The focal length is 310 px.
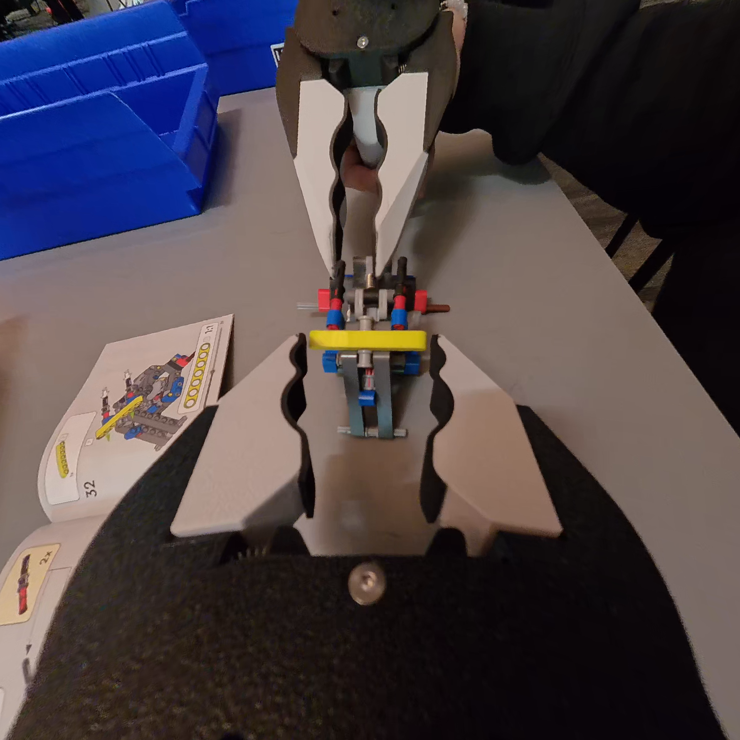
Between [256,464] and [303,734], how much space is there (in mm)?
47

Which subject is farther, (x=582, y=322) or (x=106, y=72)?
(x=106, y=72)

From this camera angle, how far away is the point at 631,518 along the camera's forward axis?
0.14 metres

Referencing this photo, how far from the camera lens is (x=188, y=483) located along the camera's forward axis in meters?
0.07

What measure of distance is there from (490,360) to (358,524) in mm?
121

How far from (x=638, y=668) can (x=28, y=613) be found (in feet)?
0.76

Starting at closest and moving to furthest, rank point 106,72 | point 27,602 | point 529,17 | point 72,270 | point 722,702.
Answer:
1. point 722,702
2. point 27,602
3. point 529,17
4. point 72,270
5. point 106,72

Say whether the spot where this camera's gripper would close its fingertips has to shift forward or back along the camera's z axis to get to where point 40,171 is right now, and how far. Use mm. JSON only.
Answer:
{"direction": "forward", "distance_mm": 98}

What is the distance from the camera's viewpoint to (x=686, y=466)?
0.15 m

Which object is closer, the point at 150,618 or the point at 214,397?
the point at 150,618

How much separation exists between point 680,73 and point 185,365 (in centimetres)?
36.0

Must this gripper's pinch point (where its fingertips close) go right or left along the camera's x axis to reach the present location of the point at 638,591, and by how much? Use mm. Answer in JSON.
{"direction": "right", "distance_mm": 45}

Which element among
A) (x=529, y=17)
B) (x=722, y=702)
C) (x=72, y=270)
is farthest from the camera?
(x=72, y=270)

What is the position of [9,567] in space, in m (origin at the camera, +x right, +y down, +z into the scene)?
(-0.182, 0.100, 0.157)

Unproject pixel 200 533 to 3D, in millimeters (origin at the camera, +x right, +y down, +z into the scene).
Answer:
(-33, 32, 61)

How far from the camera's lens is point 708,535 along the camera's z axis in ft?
0.45

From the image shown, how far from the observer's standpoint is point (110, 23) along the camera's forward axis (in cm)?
31.9

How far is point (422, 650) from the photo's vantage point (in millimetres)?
43

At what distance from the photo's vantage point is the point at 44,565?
0.510 ft

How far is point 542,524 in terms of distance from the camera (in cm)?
6.2

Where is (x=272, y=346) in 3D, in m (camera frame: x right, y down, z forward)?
(-0.069, -0.017, 0.221)

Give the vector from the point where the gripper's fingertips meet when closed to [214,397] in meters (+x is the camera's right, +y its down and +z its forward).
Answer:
(-0.097, 0.031, 0.041)

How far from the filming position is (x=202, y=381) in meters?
0.20

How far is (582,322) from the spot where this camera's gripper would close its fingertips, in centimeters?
14.0

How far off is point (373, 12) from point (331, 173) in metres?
0.08

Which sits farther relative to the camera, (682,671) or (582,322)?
(582,322)

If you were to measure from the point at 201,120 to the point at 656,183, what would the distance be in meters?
0.40
